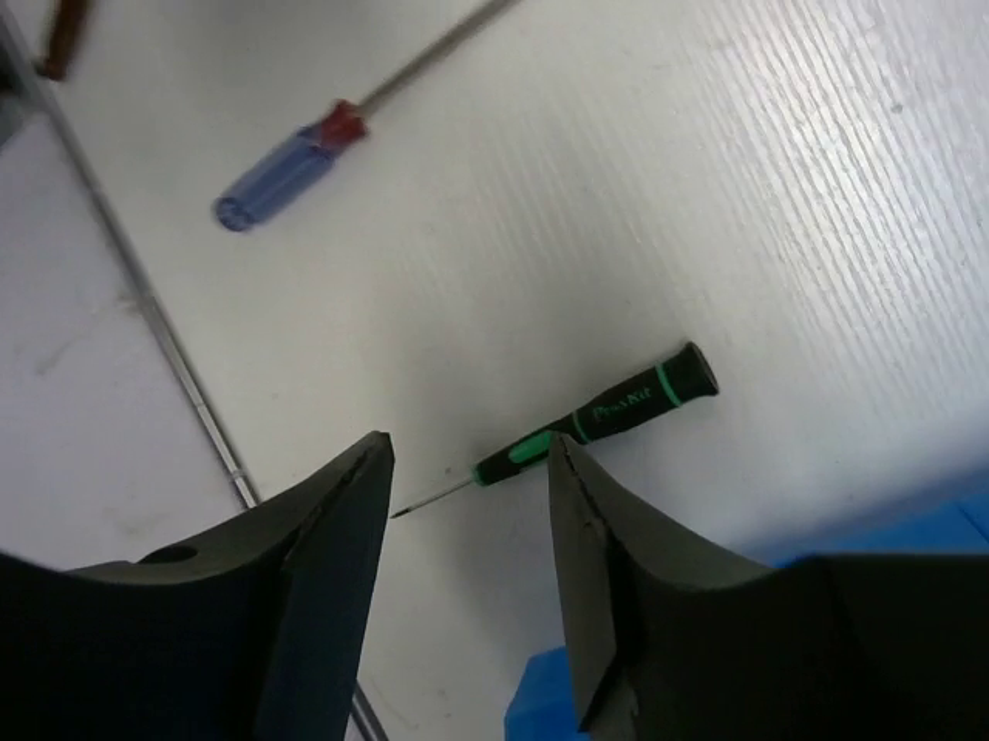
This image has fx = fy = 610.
- Is the black-green handle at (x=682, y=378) less than 39 mm from where the fingers end? Return a boolean.
= false
